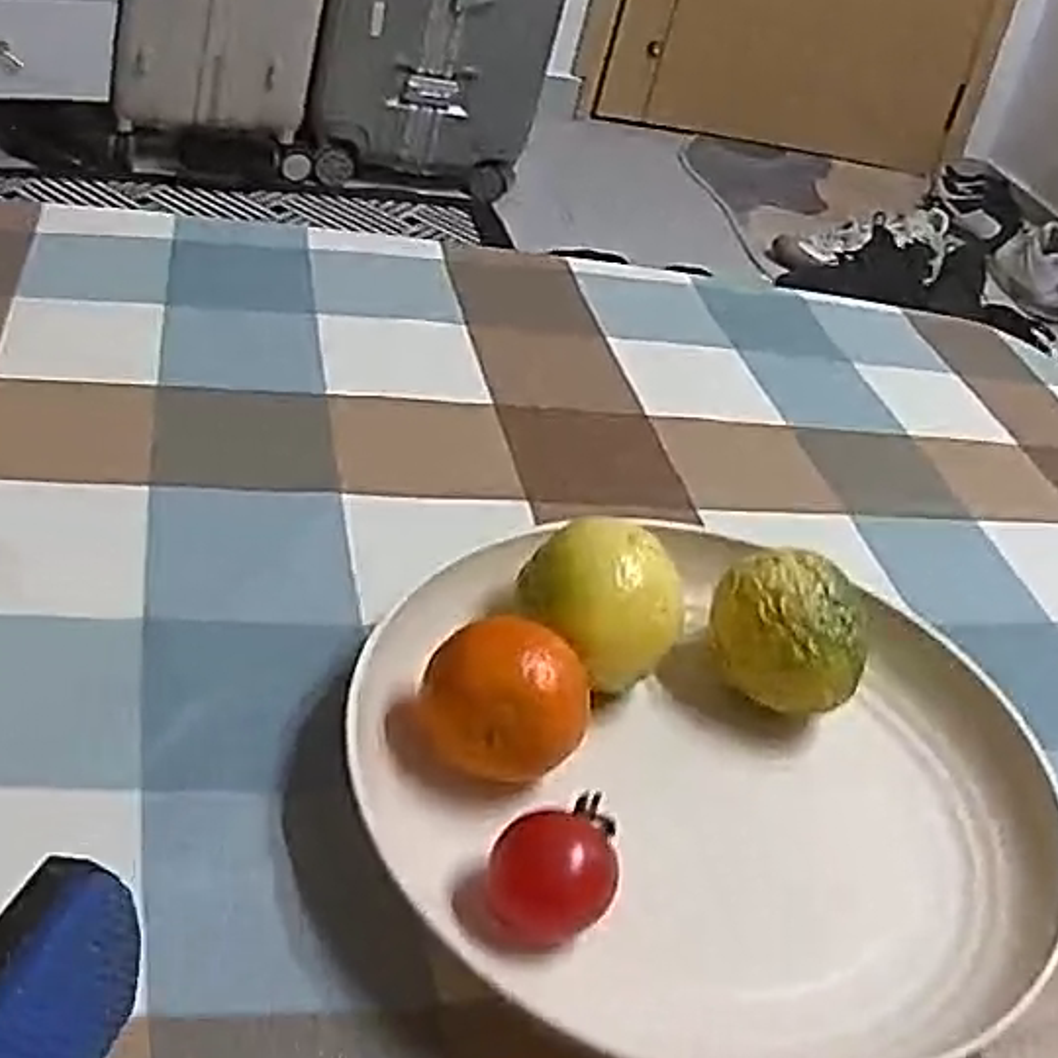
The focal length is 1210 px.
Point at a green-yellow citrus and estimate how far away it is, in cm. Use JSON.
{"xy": [788, 631], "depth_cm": 33.9}
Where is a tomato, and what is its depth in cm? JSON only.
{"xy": [553, 876], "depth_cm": 26.2}
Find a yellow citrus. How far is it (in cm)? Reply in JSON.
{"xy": [602, 602], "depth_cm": 32.4}
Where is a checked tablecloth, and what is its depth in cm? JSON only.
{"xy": [44, 510], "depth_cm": 35.4}
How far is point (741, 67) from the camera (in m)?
2.512
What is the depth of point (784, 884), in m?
0.311
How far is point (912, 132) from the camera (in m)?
2.752
